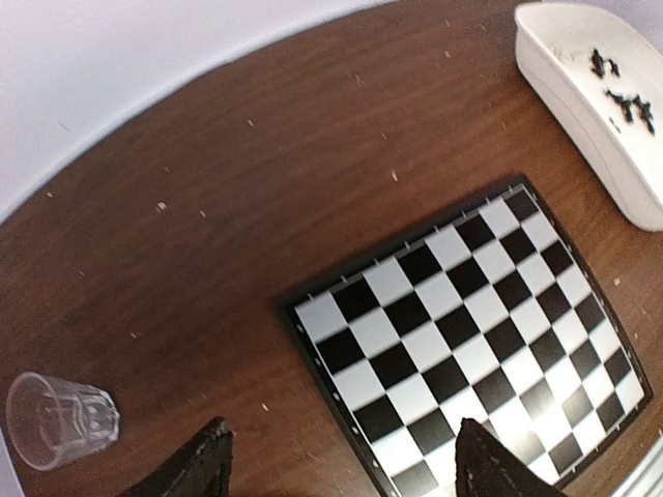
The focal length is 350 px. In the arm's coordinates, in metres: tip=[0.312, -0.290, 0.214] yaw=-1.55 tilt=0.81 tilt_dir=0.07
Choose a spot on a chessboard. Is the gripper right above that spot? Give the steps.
Chessboard: at (478, 316)
Going straight down, the gripper lands at: (355, 409)
Gap right in the image ≈ 0.105 m
Gap up in the image ≈ 0.074 m
Image right, in the arm's axes = (cos(yaw), sin(yaw)) = (cos(-1.55), sin(-1.55)) = (0.021, -1.000)
Image up, in the arm's axes = (-sin(yaw), cos(yaw)) = (1.000, 0.021)
Move = gap right × image right + gap up × image up = 0.105 × (0.021, -1.000) + 0.074 × (1.000, 0.021) = (0.076, -0.103) m
New position = tip + move = (0.312, -0.290) + (0.076, -0.103) = (0.388, -0.393) m
Length of the move = √(0.076² + (-0.103)²) = 0.128 m
Lined up (within 0.02 m)? 0.128 ≥ 0.02, so no
